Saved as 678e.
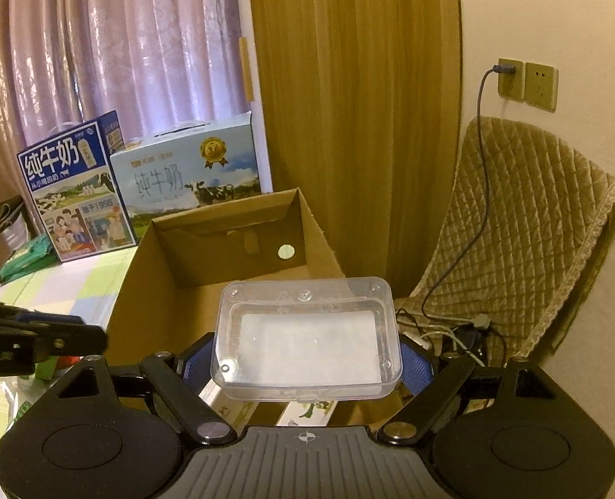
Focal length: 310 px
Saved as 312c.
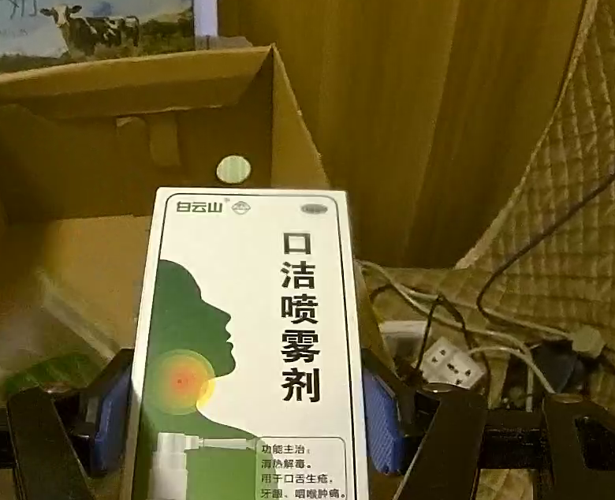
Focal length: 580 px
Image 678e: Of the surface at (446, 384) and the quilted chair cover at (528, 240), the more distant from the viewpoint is the quilted chair cover at (528, 240).
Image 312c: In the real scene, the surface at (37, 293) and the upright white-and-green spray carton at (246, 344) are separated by 12in, point to point.
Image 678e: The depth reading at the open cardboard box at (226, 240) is 17in.
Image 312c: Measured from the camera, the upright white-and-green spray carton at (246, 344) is 5in away.
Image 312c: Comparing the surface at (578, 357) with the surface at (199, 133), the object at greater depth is the surface at (578, 357).
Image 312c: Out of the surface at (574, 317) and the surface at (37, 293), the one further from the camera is the surface at (574, 317).
